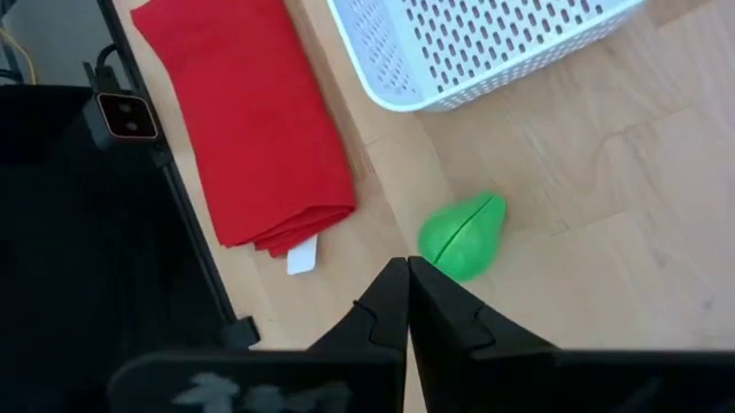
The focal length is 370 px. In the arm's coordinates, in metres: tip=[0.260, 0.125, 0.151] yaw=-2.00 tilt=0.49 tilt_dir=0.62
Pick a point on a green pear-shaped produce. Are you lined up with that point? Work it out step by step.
Green pear-shaped produce: pixel (461, 230)
Spot straight below the gripper: (475, 214)
Error right in the picture ~ -0.007 m
Error up in the picture ~ -0.009 m
Picture right, in the arm's axes = (cos(yaw), sin(yaw)) = (cos(-2.00), sin(-2.00)) = (-0.416, -0.909)
Picture up, in the arm's axes = (-sin(yaw), cos(yaw)) = (0.909, -0.416)
Move = error right * picture right + error up * picture up = -0.007 * (-0.416, -0.909) + (-0.009) * (0.909, -0.416) = (-0.005, 0.010) m
New position = tip + move = (0.260, 0.125) + (-0.005, 0.010) = (0.255, 0.135) m
Length of the move = sqrt((-0.005)**2 + 0.010**2) = 0.011 m
Lined up (within 0.02 m)? 0.011 < 0.02, so yes
